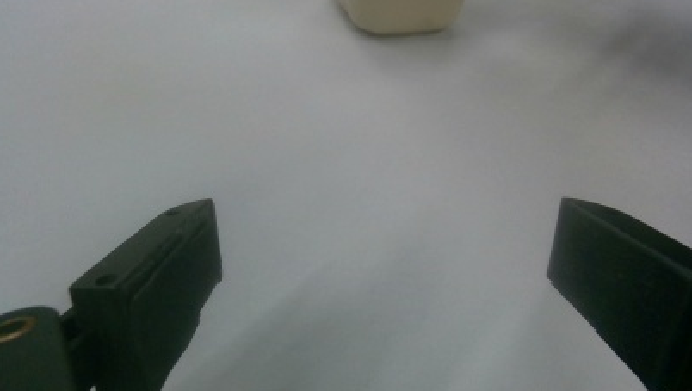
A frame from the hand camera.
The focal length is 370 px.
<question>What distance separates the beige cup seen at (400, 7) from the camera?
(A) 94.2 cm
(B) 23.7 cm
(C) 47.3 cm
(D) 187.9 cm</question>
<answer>(B)</answer>
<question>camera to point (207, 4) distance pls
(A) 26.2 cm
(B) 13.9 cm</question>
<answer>(A)</answer>
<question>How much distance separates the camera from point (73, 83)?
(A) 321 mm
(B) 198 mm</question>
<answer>(B)</answer>
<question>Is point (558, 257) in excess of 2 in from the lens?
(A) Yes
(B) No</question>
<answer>(A)</answer>
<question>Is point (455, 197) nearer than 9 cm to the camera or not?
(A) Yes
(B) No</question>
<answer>(B)</answer>
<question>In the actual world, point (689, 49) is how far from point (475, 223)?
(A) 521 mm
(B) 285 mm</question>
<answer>(B)</answer>
